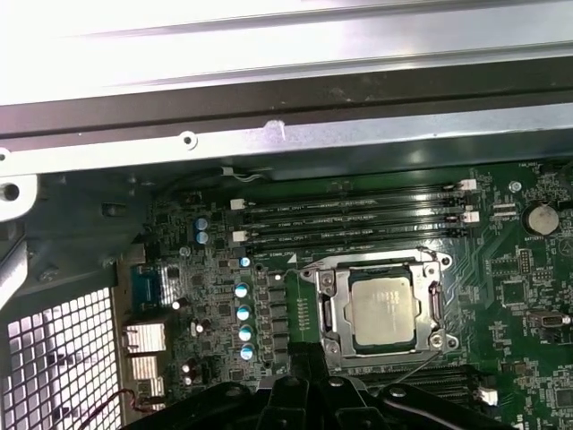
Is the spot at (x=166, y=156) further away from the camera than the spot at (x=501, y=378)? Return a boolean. False
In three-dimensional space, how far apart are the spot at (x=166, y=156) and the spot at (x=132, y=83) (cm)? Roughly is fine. Roughly 21 centimeters.
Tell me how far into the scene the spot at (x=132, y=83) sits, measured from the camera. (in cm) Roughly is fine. Roughly 26 centimeters.
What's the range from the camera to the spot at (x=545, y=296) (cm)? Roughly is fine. Roughly 24 centimeters.
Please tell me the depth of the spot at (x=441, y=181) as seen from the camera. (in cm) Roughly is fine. Roughly 24 centimeters.
